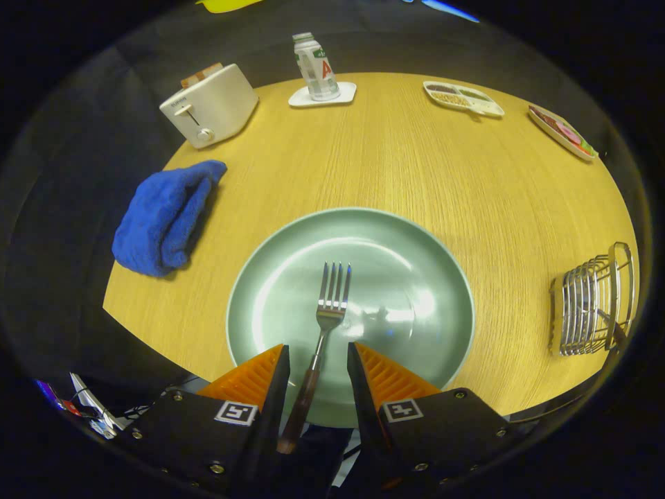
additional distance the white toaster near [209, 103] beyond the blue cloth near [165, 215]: 6.8 centimetres.
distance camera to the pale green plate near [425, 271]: 19.6 centimetres.
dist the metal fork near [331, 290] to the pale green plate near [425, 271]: 9.1 centimetres.
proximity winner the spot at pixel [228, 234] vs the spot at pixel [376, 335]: The spot at pixel [376, 335].
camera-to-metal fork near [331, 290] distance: 21.5 centimetres.
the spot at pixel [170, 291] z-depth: 27.0 centimetres.
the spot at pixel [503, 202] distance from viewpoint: 22.7 centimetres.
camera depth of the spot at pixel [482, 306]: 18.0 centimetres.
